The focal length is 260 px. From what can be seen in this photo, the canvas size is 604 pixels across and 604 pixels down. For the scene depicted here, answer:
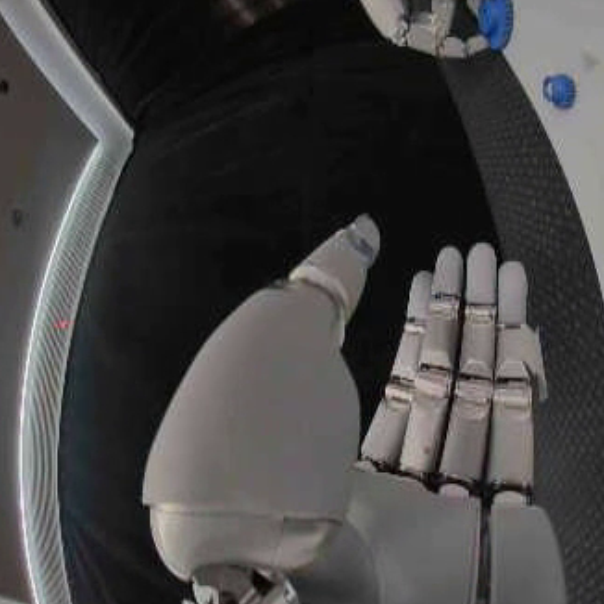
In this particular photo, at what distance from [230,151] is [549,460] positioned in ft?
4.461

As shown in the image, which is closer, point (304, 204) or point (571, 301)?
point (571, 301)

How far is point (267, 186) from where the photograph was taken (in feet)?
3.169

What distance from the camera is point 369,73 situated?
1.041 metres

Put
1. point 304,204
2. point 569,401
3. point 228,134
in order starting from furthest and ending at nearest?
point 228,134 > point 304,204 > point 569,401

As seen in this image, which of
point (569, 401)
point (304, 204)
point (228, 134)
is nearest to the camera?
point (569, 401)

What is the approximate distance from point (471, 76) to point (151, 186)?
5.239ft

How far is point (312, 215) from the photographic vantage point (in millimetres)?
845

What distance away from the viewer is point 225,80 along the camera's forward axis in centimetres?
150.8

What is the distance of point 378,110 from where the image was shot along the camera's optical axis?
0.924 m

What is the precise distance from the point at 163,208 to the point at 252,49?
1004 millimetres

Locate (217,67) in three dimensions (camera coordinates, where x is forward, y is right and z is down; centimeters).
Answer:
(146.5, -63.1, -129.0)

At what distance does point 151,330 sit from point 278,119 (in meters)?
0.927

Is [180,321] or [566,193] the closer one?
[566,193]

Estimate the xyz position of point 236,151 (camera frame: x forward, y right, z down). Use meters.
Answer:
(1.132, -0.326, -0.572)

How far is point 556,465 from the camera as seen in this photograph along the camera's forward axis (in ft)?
0.421

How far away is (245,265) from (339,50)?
45.95 inches

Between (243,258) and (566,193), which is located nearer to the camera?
(566,193)

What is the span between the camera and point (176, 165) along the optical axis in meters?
1.304

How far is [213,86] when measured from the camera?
153.4 centimetres

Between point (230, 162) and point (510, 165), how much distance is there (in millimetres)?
1141

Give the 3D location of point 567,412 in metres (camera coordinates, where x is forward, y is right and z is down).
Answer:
(0.124, 0.217, 0.071)

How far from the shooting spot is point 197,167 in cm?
121.0
